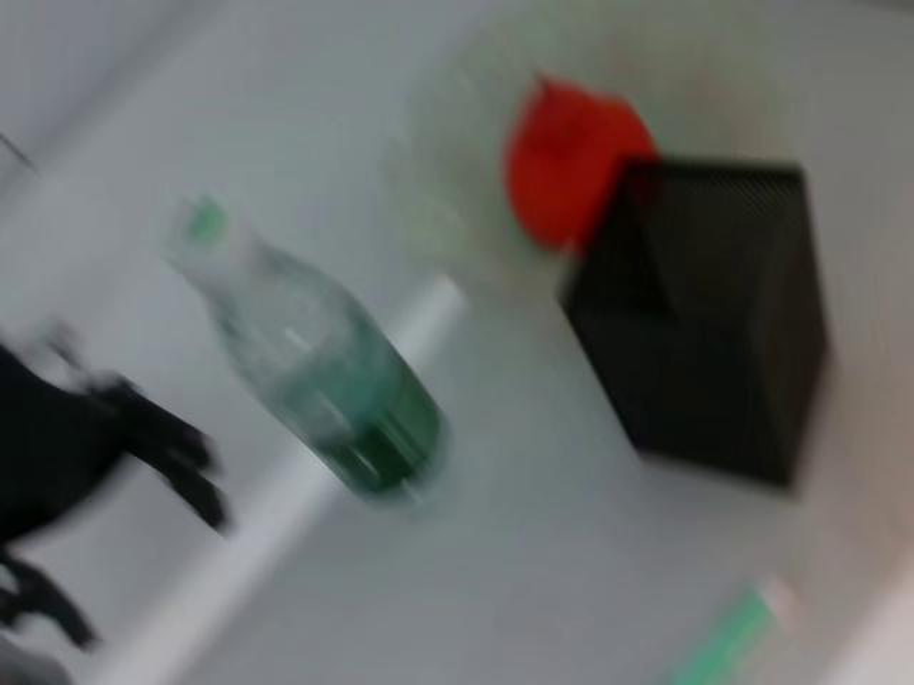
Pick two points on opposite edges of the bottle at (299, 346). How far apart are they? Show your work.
Actual size ≈ 5.7 cm
Endpoints: (253, 390), (352, 298)
Size in the image = sqrt((352 - 253)^2 + (390 - 298)^2) = 135 px
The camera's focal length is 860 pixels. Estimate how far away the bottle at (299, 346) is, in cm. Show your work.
Depth = focal length * actual size / size in the image = 860 * 5.7 / 135 = 36.3 cm
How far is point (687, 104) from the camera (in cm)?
51.1
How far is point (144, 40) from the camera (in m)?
0.814
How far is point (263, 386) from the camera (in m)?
0.359
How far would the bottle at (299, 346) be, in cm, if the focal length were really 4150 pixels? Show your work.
Depth = focal length * actual size / size in the image = 4150 * 5.7 / 135 = 175.2 cm
